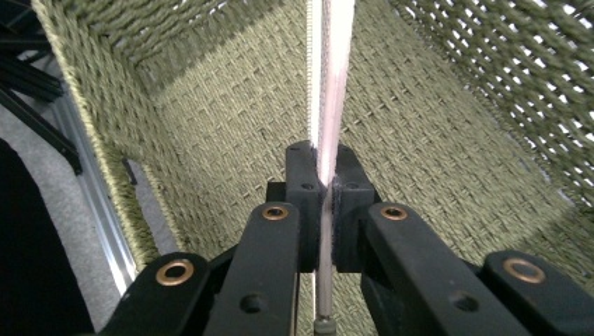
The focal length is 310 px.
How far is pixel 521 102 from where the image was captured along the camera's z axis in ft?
0.713

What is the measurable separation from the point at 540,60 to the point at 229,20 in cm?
27.1

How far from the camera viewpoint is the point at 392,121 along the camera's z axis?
0.263m

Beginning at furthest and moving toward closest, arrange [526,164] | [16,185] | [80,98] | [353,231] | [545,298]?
[16,185], [526,164], [80,98], [353,231], [545,298]

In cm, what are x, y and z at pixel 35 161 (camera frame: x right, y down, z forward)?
(-98.9, -2.5, 114.1)

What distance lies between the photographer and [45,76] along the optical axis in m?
1.140

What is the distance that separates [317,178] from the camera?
3.66 inches

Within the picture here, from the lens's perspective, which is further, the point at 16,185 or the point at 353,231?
the point at 16,185

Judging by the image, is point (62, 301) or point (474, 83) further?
point (62, 301)

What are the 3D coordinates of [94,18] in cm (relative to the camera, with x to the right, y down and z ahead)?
(-17.4, -12.8, 25.9)

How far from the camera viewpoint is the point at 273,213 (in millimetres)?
79

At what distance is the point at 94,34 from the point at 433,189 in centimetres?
31.8

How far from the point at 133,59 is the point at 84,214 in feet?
3.214

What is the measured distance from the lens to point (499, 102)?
0.780 feet

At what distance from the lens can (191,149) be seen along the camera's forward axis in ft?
0.970

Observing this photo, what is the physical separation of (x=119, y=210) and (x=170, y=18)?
8.52 inches

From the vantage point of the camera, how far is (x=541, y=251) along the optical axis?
224 millimetres

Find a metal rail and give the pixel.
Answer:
(105, 203)

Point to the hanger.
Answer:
[329, 84]
